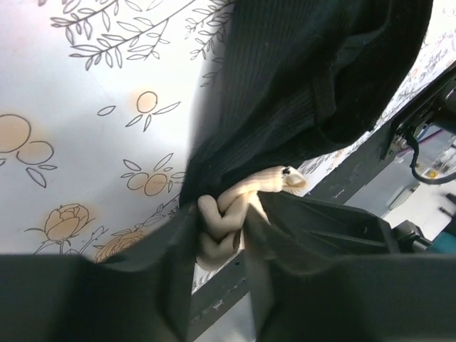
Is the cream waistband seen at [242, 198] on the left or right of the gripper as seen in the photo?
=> Going by the photo, right.
